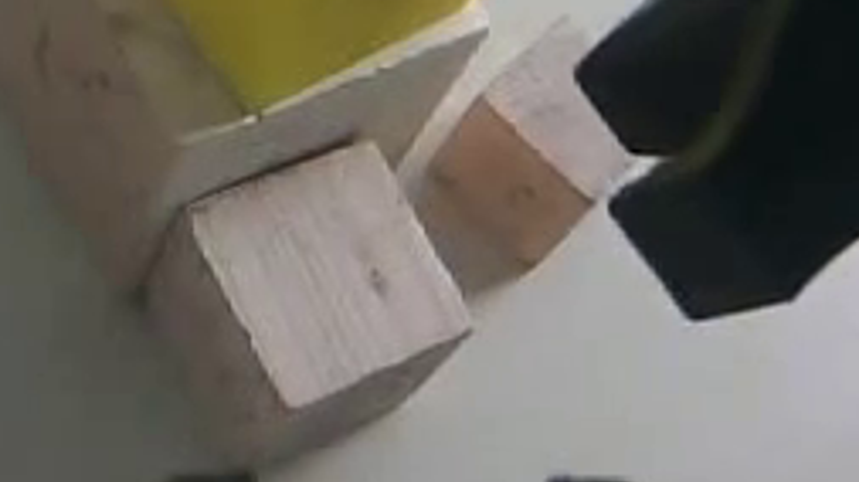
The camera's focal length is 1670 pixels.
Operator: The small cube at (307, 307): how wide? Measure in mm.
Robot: Approx. 61 mm.
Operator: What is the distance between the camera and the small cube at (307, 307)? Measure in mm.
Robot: Approx. 356 mm.
